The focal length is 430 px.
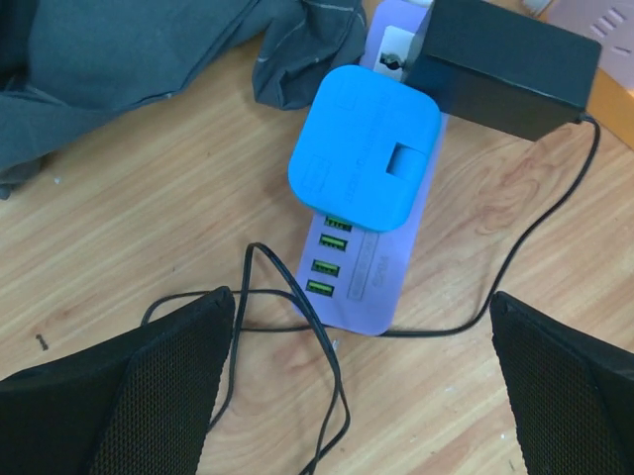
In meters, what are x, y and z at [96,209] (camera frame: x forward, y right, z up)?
(0.227, -0.110, 0.014)

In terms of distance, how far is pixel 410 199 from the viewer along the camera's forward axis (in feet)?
0.605

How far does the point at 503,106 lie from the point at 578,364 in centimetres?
12.6

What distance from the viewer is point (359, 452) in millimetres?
222

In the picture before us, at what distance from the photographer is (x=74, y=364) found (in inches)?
3.42

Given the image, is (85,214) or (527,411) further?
(85,214)

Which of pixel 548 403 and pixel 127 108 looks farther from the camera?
pixel 127 108

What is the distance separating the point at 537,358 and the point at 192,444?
0.305 feet

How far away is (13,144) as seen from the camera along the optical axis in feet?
0.509

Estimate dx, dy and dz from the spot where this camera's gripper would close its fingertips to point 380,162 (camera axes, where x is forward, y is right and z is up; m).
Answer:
(0.034, 0.012, 0.052)

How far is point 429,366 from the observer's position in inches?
8.84

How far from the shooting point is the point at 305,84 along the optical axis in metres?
0.202

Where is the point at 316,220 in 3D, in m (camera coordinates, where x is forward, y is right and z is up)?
(0.197, 0.000, 0.008)

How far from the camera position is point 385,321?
196 mm

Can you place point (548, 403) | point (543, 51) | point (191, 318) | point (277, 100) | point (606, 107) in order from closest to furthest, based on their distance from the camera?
point (548, 403) → point (191, 318) → point (543, 51) → point (277, 100) → point (606, 107)

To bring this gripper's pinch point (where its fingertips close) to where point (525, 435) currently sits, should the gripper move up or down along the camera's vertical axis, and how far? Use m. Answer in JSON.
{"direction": "down", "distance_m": 0.033}

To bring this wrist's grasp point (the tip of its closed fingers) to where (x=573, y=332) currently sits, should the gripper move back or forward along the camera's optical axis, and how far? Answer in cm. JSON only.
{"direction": "back", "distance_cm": 5.0}

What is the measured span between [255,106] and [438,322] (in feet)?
0.495

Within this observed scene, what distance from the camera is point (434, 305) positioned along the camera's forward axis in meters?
0.226

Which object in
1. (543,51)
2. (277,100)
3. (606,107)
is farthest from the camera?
(606,107)

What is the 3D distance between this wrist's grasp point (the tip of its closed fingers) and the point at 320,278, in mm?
50

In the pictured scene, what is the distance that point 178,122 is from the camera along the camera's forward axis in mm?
229

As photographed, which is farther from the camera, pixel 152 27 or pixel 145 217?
pixel 145 217

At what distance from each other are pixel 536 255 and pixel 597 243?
0.038 m

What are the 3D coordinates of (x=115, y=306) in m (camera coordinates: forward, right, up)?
(0.225, -0.100, -0.035)

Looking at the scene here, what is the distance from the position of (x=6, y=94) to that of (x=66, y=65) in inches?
1.27
